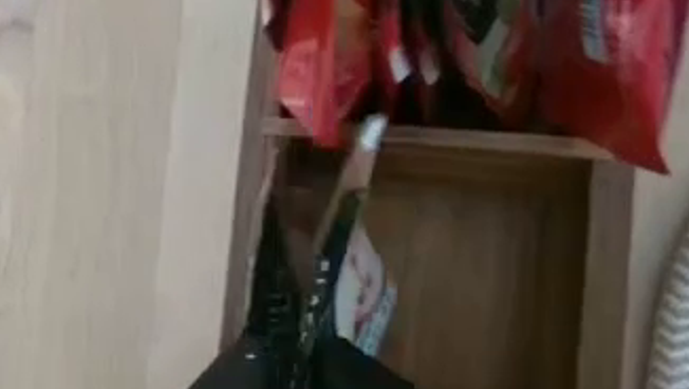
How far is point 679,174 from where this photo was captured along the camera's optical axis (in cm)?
19.1

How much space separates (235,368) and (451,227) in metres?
0.107

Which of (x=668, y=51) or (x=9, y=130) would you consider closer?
(x=668, y=51)

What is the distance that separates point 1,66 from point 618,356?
0.189 meters

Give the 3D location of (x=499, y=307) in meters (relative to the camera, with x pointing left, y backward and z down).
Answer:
(-0.039, -0.183, 0.029)

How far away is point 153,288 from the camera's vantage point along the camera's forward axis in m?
0.185

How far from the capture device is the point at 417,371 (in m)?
0.181

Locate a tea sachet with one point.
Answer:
[349, 261]

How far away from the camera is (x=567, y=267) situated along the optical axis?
0.608 feet

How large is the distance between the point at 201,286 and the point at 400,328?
0.054 meters

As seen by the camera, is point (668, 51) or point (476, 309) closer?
point (668, 51)

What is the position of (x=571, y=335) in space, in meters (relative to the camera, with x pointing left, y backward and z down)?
(-0.056, -0.183, 0.036)

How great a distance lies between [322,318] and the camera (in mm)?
100

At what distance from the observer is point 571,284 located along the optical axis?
18.5 centimetres

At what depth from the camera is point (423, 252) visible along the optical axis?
0.610ft

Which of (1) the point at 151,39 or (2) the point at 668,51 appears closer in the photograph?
(2) the point at 668,51

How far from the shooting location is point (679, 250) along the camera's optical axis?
186 mm

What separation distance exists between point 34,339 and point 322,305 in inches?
4.78

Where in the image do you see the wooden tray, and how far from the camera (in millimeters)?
[609,305], 184 millimeters
